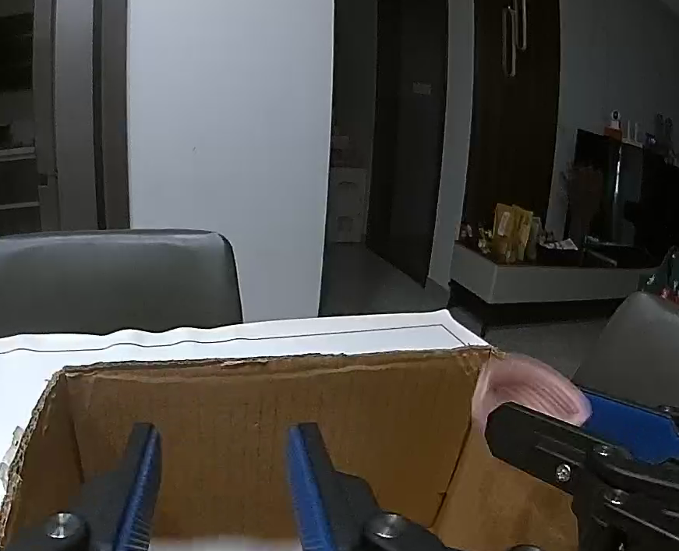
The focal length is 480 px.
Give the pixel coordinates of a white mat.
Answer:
(231, 347)

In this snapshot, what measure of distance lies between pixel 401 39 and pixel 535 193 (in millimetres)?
1353

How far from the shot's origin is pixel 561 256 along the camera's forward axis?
2498 millimetres

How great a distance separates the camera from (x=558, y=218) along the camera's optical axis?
108.82 inches

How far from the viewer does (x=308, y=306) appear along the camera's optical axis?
154.4 cm

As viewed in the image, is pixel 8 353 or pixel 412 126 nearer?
pixel 8 353

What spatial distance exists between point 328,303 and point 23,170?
215.8 centimetres

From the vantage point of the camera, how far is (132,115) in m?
1.159

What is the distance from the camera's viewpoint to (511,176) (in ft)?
8.446

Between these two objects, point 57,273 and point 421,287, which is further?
point 421,287

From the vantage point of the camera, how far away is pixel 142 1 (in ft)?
3.497

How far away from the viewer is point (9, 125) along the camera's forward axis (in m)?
2.666

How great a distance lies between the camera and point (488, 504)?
247 mm

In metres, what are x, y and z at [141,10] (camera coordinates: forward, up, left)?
(1.074, 0.733, 0.485)

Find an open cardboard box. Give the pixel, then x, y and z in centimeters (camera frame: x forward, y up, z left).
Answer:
(254, 409), at (22.1, -6.4, 4.0)

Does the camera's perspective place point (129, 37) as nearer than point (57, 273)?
No

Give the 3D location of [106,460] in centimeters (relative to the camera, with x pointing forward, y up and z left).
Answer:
(20.4, -9.2, 11.3)

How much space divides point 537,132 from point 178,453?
2.810m

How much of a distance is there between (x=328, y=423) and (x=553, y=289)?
2.490 metres
